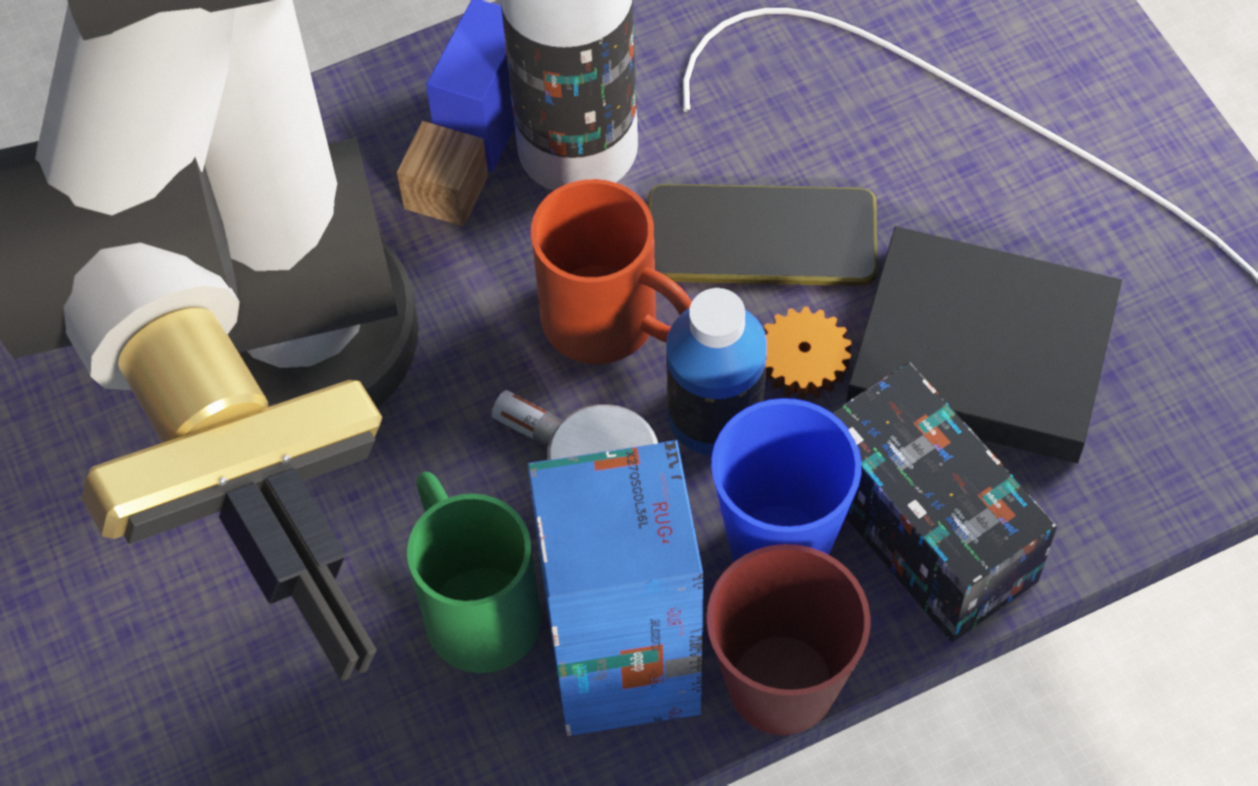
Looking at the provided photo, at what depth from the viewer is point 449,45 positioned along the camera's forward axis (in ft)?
4.45

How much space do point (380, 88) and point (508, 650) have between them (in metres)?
0.41

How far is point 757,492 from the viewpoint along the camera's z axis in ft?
4.16

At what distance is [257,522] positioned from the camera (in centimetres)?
104.1

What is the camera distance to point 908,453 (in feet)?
4.00

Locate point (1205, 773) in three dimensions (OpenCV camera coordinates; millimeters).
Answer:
(565, 373, 2188)

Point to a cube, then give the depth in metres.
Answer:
(442,173), 1.356 metres

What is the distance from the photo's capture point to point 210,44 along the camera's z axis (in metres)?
1.04

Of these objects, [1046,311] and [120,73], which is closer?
[120,73]

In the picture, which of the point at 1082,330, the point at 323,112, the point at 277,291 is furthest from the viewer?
the point at 323,112

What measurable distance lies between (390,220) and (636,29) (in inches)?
8.31

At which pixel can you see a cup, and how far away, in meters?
(786, 635), 1.243 meters

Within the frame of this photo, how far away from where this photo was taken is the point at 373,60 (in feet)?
4.75

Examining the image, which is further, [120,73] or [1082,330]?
[1082,330]

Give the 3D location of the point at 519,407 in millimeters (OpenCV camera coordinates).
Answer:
(-64, 8, 1302)

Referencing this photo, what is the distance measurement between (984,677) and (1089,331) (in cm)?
99.0

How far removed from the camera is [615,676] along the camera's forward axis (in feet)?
3.80

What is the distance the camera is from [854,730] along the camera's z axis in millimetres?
2218

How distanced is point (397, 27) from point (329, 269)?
1485 millimetres
